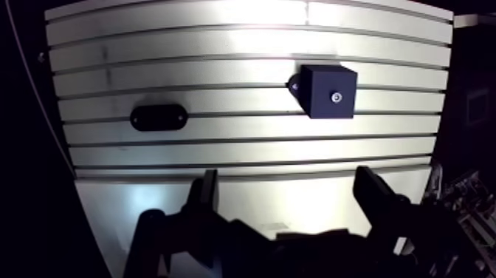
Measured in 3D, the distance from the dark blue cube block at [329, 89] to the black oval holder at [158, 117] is 28.4 centimetres.
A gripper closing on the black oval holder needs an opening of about 4.3 centimetres.
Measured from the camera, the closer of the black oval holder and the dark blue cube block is the dark blue cube block.
